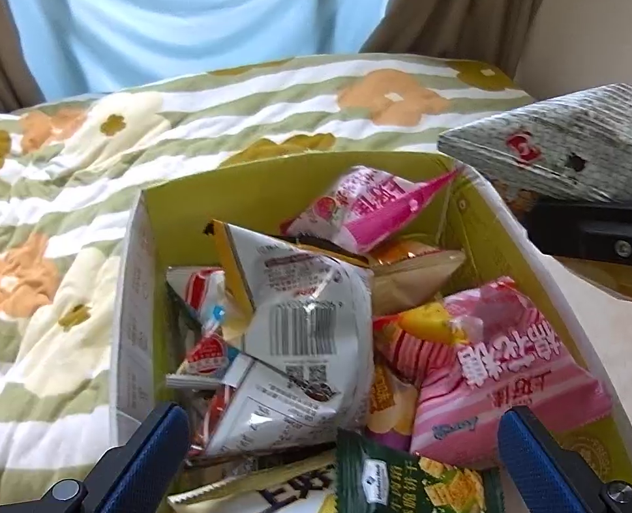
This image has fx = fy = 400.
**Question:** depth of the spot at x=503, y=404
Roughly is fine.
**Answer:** 177 mm

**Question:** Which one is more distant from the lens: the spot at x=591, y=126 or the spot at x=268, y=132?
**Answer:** the spot at x=268, y=132

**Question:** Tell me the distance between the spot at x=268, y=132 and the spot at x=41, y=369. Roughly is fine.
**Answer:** 666 mm

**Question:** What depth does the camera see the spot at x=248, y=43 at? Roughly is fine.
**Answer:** 1192 mm

